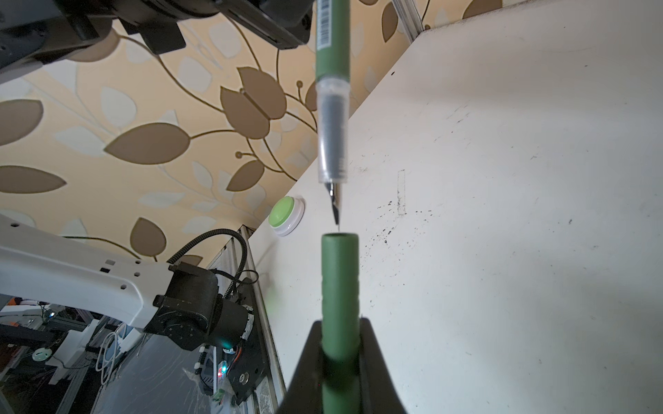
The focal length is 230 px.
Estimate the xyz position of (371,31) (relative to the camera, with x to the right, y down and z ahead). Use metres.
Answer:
(0.088, -0.441, 0.642)

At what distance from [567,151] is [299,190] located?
1.547ft

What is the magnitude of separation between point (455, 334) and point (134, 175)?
65.8 centimetres

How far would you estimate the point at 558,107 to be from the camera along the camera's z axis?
275 millimetres

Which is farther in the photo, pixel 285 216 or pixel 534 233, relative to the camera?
pixel 285 216

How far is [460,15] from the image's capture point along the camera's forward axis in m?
0.561

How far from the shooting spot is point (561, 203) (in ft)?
0.724

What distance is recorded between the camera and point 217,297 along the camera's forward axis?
0.358 meters

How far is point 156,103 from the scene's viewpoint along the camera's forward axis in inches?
19.23

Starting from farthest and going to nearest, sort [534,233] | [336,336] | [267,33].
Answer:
[534,233]
[267,33]
[336,336]

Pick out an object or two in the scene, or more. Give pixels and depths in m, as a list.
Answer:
- green pen (332, 71): 0.074 m

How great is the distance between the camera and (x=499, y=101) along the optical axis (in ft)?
1.101

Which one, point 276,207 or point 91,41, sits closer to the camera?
point 91,41

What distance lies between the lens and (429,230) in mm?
292

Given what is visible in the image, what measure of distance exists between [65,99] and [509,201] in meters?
0.735

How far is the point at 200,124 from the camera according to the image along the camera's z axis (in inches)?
21.10

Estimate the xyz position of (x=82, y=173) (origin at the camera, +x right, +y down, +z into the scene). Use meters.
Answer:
(-0.527, -0.052, 0.475)

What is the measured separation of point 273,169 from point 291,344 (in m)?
0.437
